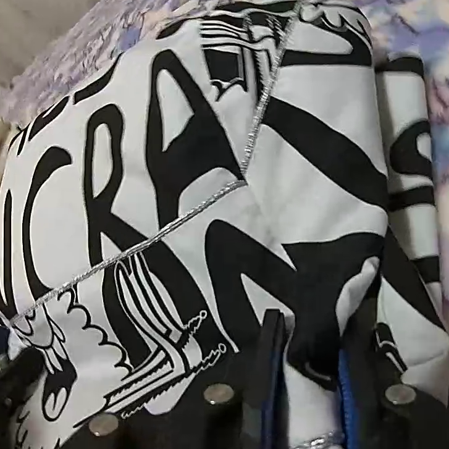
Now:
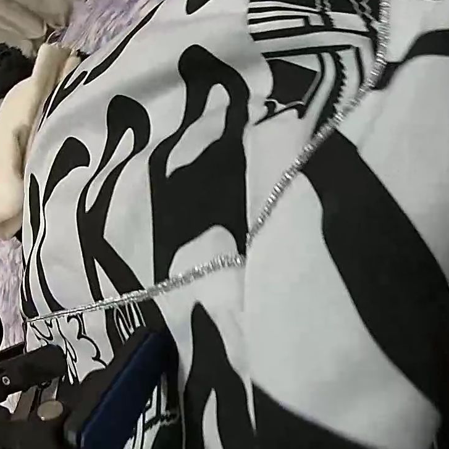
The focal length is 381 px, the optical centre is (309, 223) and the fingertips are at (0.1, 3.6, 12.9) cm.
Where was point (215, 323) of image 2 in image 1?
[236, 226]
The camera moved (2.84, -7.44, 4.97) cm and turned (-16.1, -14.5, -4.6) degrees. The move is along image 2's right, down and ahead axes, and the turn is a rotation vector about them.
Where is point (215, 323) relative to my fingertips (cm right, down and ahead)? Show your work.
Match in image 1: (236, 226)
Lens distortion: small
With the camera's turn undone = (236, 226) rotated by (16.1, 14.5, 4.6) degrees = (337, 114)
Shift in y = 114 - 323 = -209 px
Pixels from centre = 114 - 223 = -109 px
Depth = (focal length × move down - pixels from centre × move ahead) / shift = (381 × (-7.44) - (-109) × 4.97) / (-209) = (-2834.64 - (-541.73)) / (-209) = -2292.91 / (-209) = 11.0 cm
Right of the camera = (x - centre x) × depth / focal length = (215 - 309) × 11.0 / 381 = -2.7 cm
Down from the camera = (y - centre y) × depth / focal length = (323 - 223) × 11.0 / 381 = 2.9 cm
Offset = (right, down, depth) - fingertips = (-2.7, 2.9, 11.0) - (0.1, 3.6, 12.9) = (-2.8, -0.7, -1.9) cm
Would the fingertips close on that exact spot? maybe
